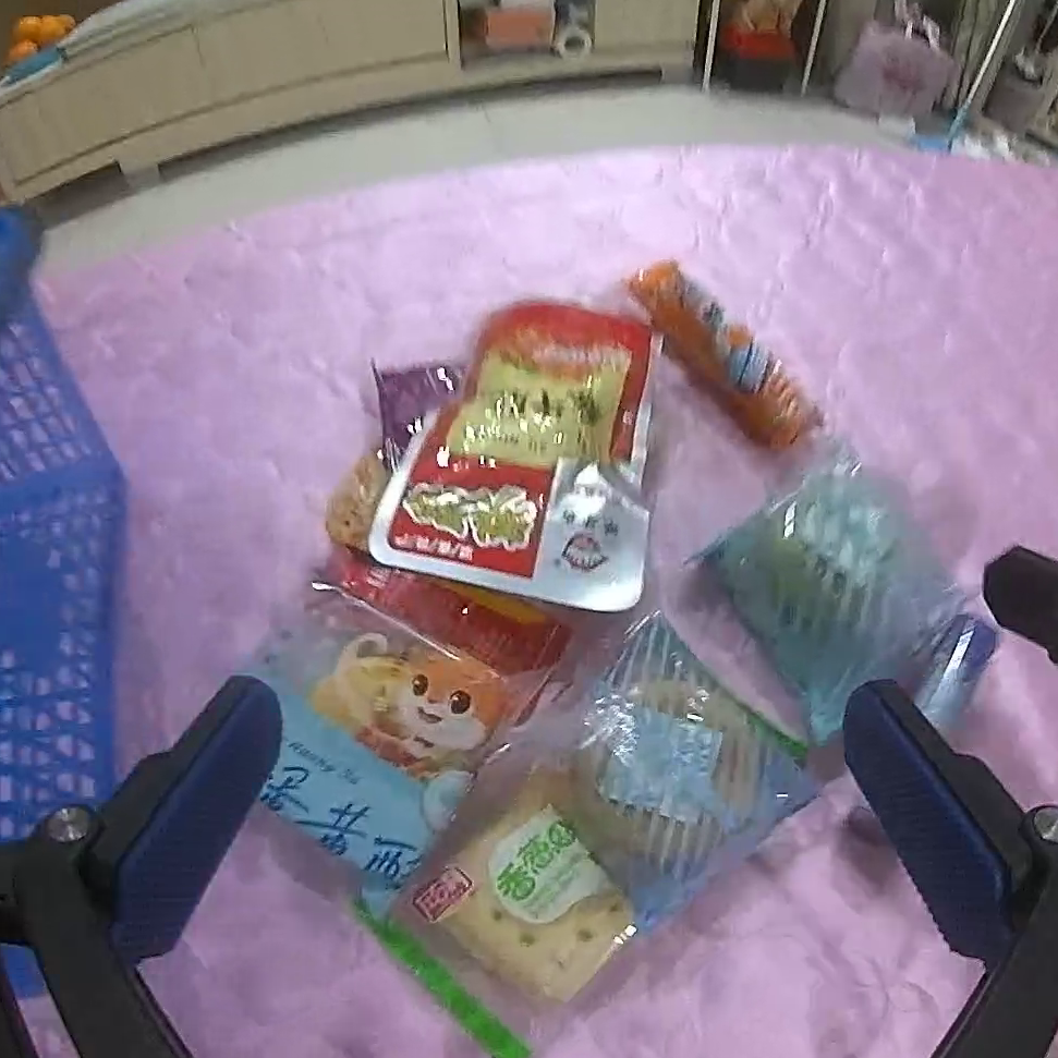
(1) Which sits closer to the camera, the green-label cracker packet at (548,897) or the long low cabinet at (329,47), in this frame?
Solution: the green-label cracker packet
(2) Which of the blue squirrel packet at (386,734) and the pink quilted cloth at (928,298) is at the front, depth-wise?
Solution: the blue squirrel packet
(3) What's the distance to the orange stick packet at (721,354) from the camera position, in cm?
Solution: around 25.8 centimeters
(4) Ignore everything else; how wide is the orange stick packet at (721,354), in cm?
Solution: around 3.1 centimeters
